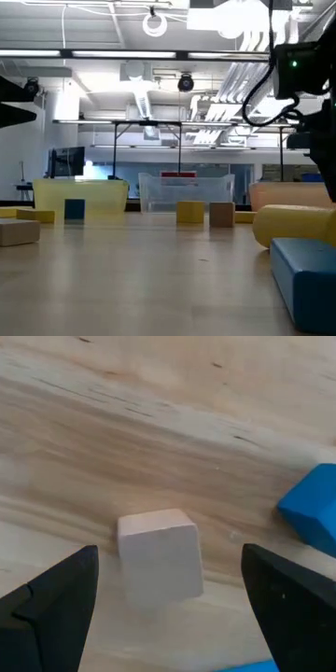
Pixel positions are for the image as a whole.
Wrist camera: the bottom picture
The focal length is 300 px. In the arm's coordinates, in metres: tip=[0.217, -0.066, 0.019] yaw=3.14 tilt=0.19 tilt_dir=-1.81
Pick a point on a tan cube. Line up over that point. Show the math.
Tan cube: pixel (159, 557)
Where the gripper would land: (171, 549)
Error right in the picture ≈ -0.005 m
Error up in the picture ≈ -0.003 m
Picture right, in the arm's axes = (cos(yaw), sin(yaw)) = (cos(3.14), sin(3.14)) = (-1.000, 0.002)
Picture up, in the arm's axes = (-sin(yaw), cos(yaw)) = (-0.002, -1.000)
Move = error right · picture right + error up · picture up = -0.005 · (-1.000, 0.002) + (-0.003) · (-0.002, -1.000) = (0.005, 0.003) m
New position = tip + move = (0.217, -0.066) + (0.005, 0.003) = (0.222, -0.063) m
Length of the move = √(0.005² + 0.003²) = 0.006 m
Lined up to begin with (within 0.02 m)? 0.006 < 0.02, so yes
